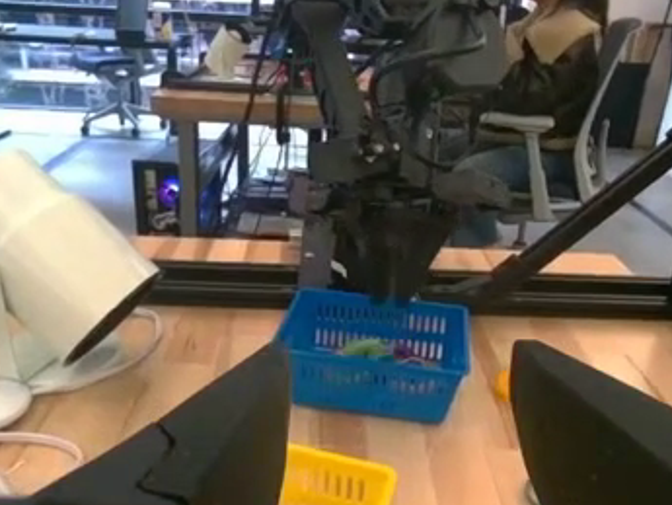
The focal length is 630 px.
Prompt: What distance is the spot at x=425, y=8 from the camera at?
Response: 47.0 centimeters.

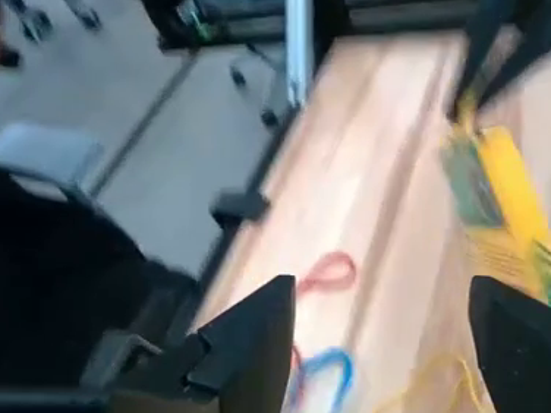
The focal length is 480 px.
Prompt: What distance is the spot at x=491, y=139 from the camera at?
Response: 14.5 centimeters.

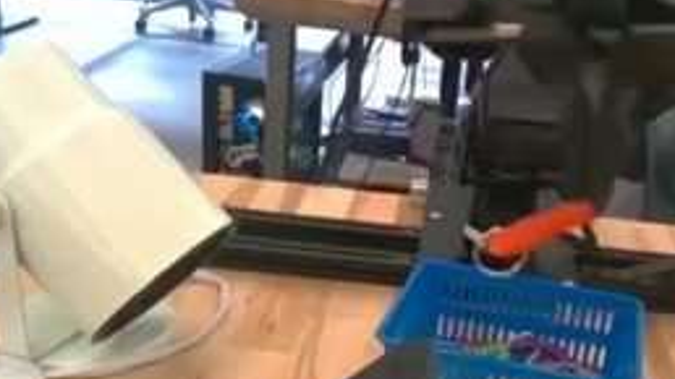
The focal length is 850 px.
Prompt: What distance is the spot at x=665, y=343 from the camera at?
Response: 59.0 centimeters.

